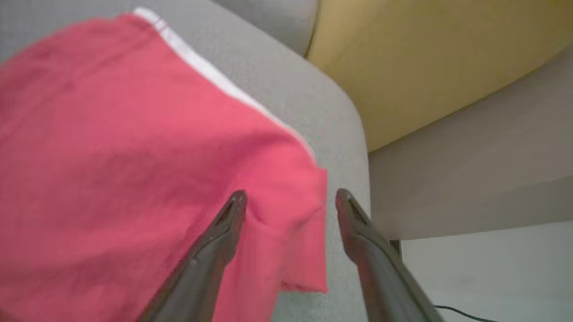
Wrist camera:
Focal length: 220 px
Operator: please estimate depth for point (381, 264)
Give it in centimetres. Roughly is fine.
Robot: 7 centimetres
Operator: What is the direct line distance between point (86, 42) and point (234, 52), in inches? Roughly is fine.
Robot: 6 inches
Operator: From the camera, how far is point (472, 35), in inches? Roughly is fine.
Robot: 12 inches
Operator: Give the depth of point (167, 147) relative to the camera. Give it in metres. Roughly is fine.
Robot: 0.16 metres
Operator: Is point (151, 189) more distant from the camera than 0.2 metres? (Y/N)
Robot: N
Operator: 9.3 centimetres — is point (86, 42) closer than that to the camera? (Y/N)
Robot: N
